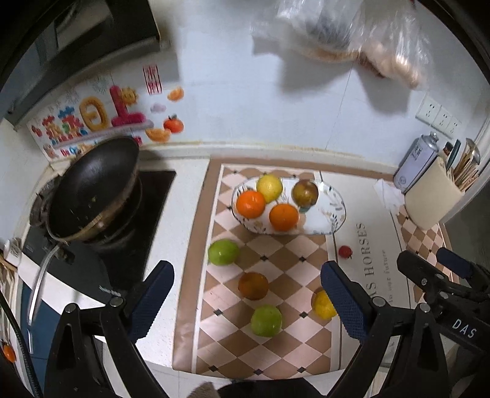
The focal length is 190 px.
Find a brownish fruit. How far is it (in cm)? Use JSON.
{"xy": [305, 191], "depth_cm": 39.8}
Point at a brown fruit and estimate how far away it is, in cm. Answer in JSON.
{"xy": [252, 283], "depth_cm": 30.1}
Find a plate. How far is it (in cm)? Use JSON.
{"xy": [325, 217], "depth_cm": 42.2}
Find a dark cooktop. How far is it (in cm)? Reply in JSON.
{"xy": [106, 274], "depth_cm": 32.9}
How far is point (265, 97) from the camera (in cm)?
38.6
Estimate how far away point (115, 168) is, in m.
0.402
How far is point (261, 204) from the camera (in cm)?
39.2
